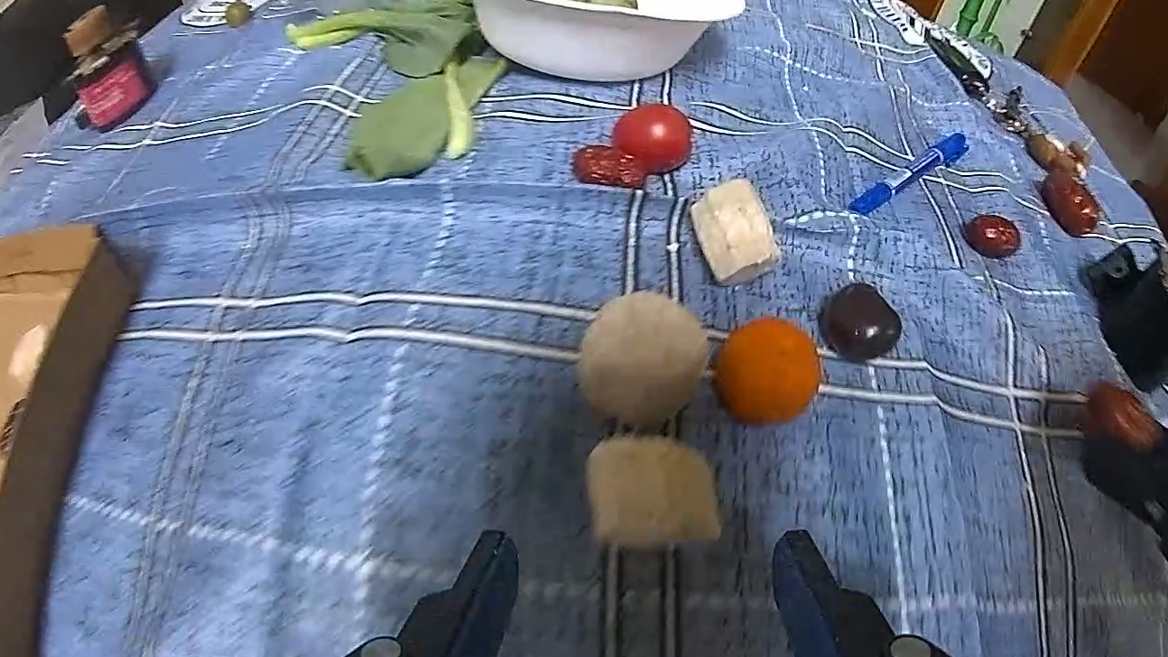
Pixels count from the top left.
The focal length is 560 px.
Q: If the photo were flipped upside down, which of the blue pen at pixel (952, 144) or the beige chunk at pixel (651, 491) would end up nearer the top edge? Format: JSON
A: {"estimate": "the beige chunk"}
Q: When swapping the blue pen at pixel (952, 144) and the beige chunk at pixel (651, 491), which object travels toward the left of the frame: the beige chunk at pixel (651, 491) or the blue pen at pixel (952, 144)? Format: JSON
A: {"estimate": "the blue pen"}
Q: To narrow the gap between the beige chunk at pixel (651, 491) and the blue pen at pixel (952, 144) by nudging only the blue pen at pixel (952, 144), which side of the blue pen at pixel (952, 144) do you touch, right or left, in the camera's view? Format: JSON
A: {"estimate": "right"}
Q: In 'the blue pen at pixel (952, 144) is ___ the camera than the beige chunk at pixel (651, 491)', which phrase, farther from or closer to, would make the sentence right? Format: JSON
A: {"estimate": "farther from"}
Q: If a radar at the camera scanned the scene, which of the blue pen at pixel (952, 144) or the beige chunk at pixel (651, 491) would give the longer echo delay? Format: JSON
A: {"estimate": "the blue pen"}
